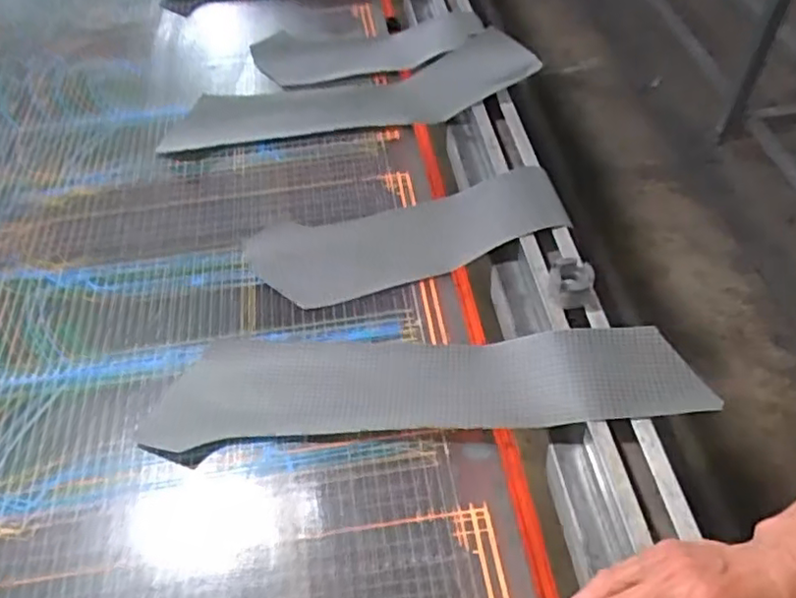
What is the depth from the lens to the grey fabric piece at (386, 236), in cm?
65.3
